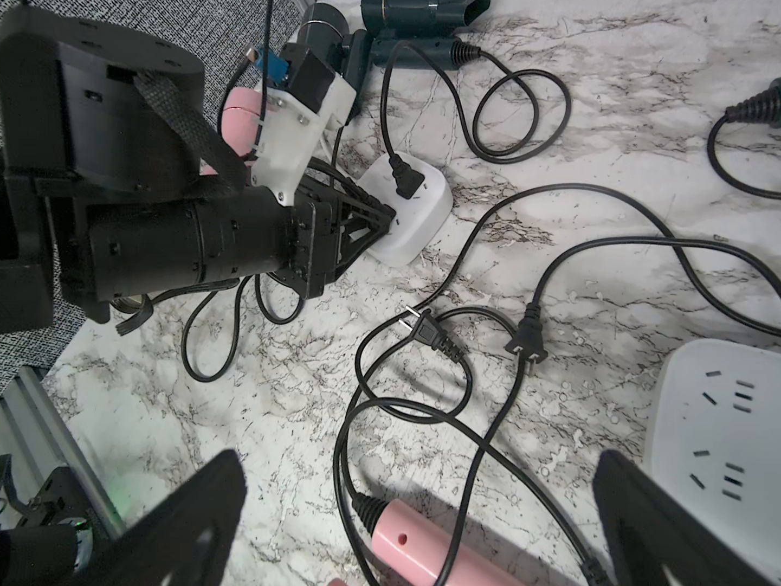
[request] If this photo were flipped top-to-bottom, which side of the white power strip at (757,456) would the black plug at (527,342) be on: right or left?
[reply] left
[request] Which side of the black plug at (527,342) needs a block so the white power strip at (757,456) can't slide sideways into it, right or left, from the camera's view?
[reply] right
